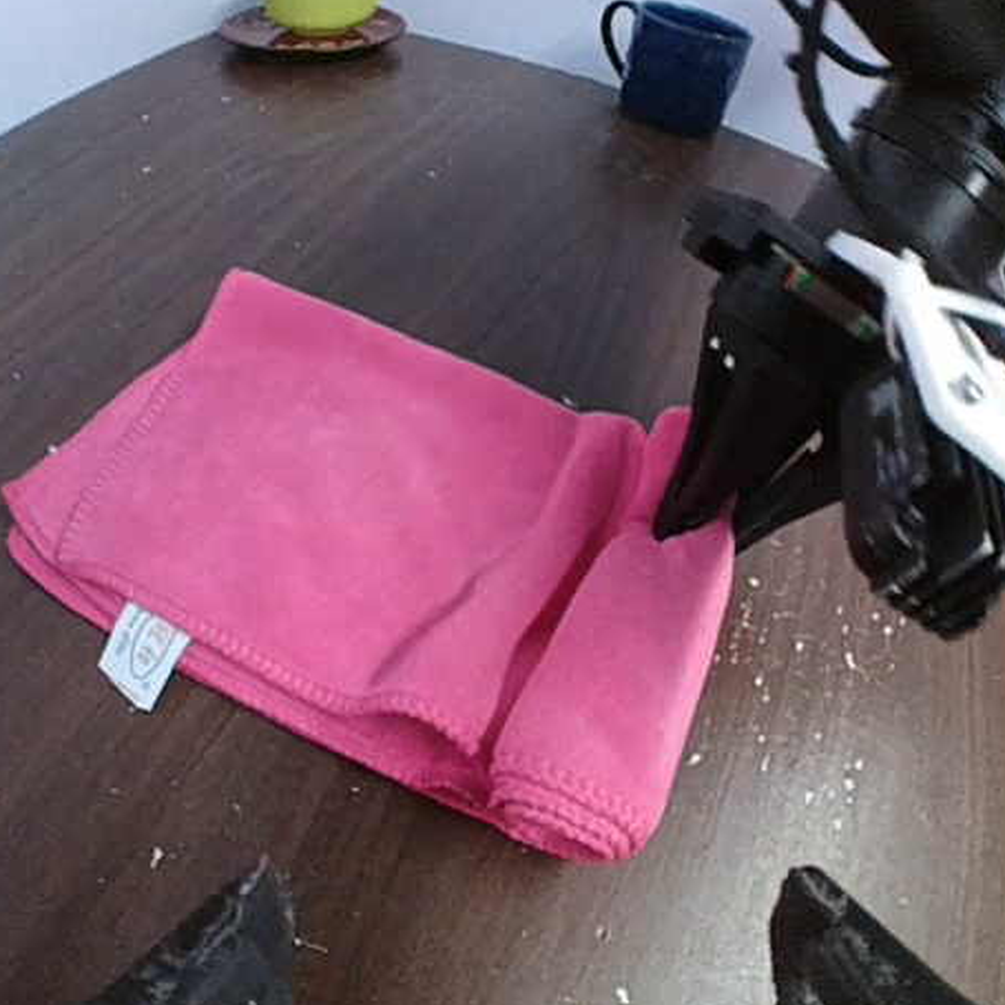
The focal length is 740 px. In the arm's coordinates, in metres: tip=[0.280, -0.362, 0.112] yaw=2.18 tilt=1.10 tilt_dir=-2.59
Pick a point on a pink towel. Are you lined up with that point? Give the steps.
Pink towel: at (403, 558)
Going straight down, the gripper lands at: (478, 969)
Offset right in the image ≈ -0.030 m
Offset up in the image ≈ 0.120 m
Image right, in the arm's axes = (cos(yaw), sin(yaw)) = (cos(2.18), sin(2.18)) = (-0.572, 0.820)
Image up, in the arm's axes = (-sin(yaw), cos(yaw)) = (-0.820, -0.572)
Move = offset right * image right + offset up * image up = -0.030 * (-0.572, 0.820) + 0.120 * (-0.820, -0.572) = (-0.081, -0.093) m
Goal = tip + move = (0.280, -0.362) + (-0.081, -0.093) = (0.199, -0.455) m
Distance to move = sqrt((-0.081)^2 + (-0.093)^2) = 0.123 m
Lined up (within 0.02 m)? 0.123 >= 0.02, so no
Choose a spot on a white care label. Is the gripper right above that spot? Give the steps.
White care label: at (142, 649)
Going straight down, the gripper lands at: (478, 969)
Offset right in the image ≈ -0.105 m
Offset up in the image ≈ 0.077 m
Image right, in the arm's axes = (cos(yaw), sin(yaw)) = (cos(2.18), sin(2.18)) = (-0.572, 0.820)
Image up, in the arm's axes = (-sin(yaw), cos(yaw)) = (-0.820, -0.572)
Move = offset right * image right + offset up * image up = -0.105 * (-0.572, 0.820) + 0.077 * (-0.820, -0.572) = (-0.003, -0.130) m
Goal = tip + move = (0.280, -0.362) + (-0.003, -0.130) = (0.277, -0.492) m
Distance to move = sqrt((-0.003)^2 + (-0.130)^2) = 0.130 m
Lined up (within 0.02 m)? 0.130 >= 0.02, so no
